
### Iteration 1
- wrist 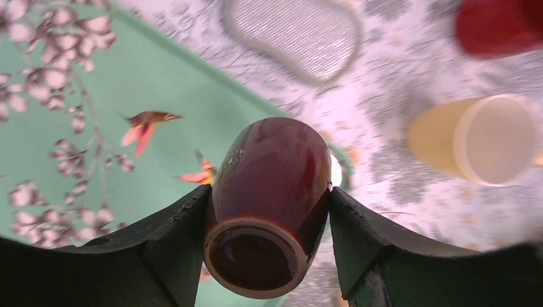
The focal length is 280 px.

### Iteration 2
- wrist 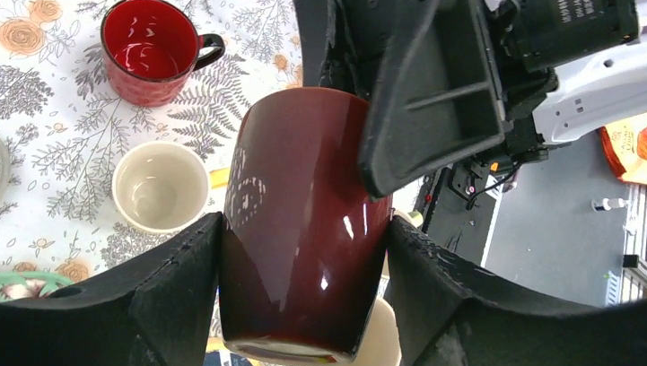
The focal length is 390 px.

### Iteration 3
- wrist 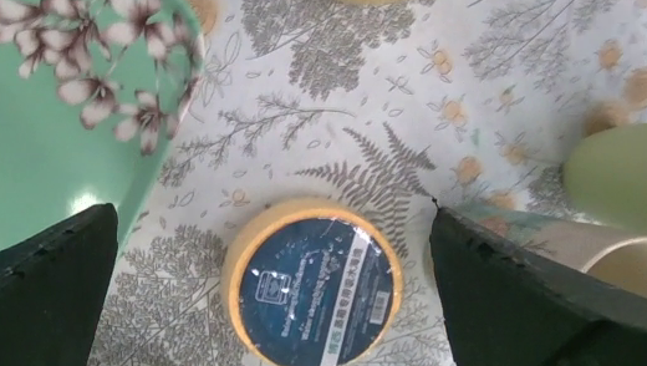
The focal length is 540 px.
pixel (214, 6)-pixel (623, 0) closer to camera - pixel (214, 6)
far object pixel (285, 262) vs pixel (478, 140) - pixel (478, 140)
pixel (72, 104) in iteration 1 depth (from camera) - 293 mm
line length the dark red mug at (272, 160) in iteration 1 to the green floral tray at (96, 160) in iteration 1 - 265 mm
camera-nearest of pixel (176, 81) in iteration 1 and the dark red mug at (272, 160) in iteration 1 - the dark red mug at (272, 160) in iteration 1
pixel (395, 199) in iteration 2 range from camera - 572 mm
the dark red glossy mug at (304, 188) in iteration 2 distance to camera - 120 mm
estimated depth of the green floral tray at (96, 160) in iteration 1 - 302 mm
